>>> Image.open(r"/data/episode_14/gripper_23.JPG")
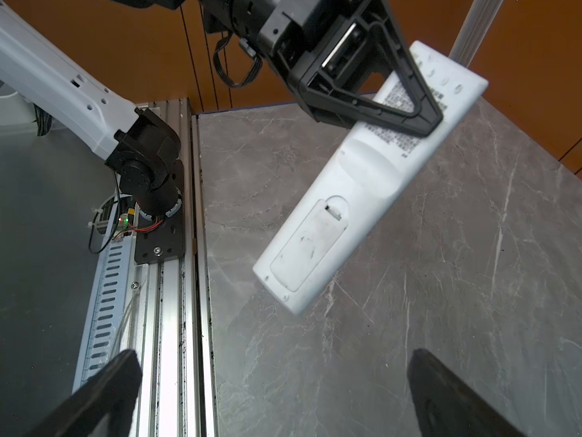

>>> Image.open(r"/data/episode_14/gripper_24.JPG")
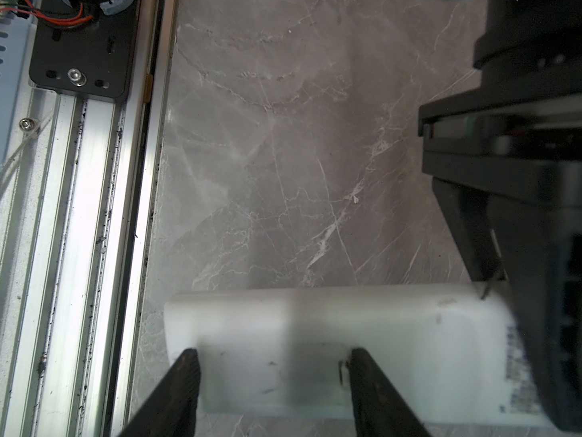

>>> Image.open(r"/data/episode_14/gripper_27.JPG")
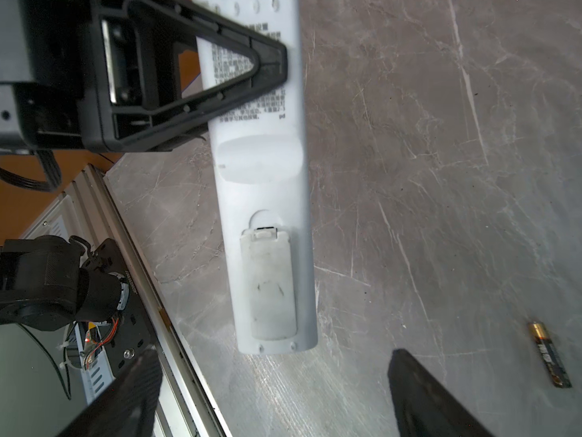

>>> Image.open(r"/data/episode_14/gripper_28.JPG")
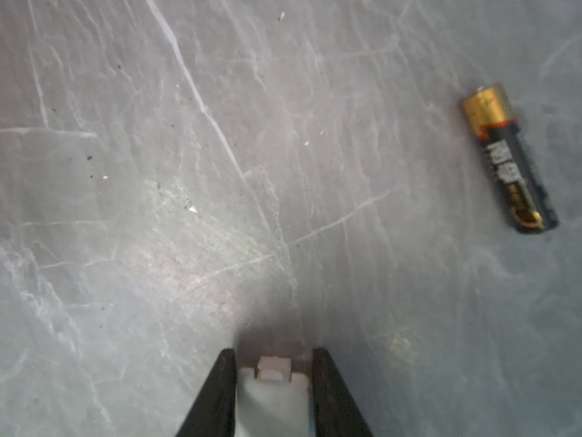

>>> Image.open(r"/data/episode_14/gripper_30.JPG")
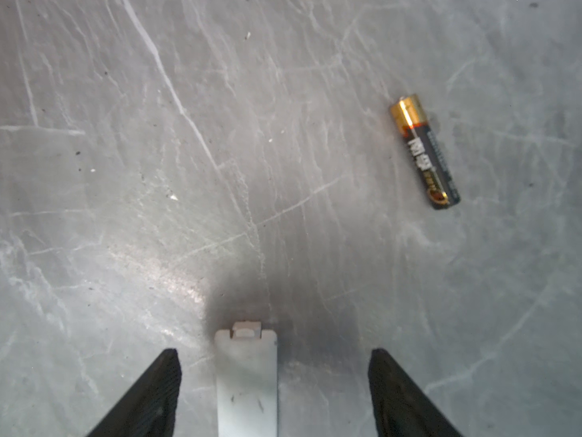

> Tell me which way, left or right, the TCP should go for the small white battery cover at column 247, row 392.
left
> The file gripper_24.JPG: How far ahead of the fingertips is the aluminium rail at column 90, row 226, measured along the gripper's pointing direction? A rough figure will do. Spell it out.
thirteen centimetres
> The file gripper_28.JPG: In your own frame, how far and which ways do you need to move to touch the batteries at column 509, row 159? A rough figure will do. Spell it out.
right: seven centimetres, then up: six centimetres, then forward: one centimetre
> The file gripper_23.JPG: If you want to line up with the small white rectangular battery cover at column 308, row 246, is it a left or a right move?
right
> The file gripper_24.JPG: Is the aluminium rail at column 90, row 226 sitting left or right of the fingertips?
left
